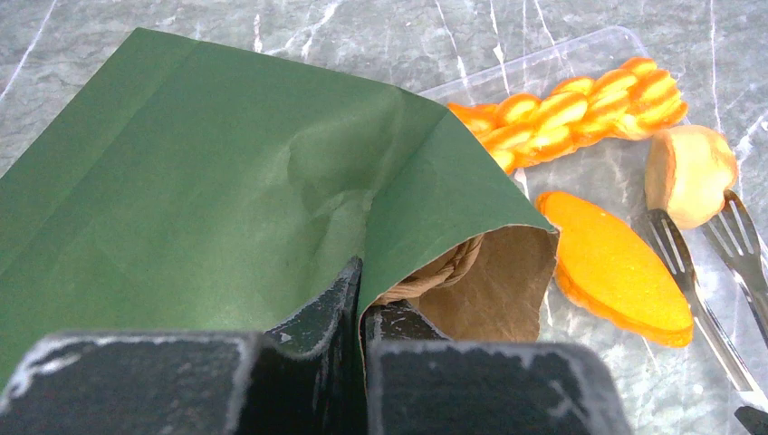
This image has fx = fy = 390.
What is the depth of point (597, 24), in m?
0.388
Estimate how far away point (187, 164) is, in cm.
26.8
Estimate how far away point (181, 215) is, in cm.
25.4
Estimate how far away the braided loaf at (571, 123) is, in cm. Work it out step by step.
True size ≈ 6.1 cm
Opposite edges: (562, 83), (578, 148)
Size in the image = √((578 − 562)² + (148 − 83)²) = 67 px
Depth = focal length × true size ÷ size in the image = 390 × 6.1 ÷ 67 = 35.5 cm
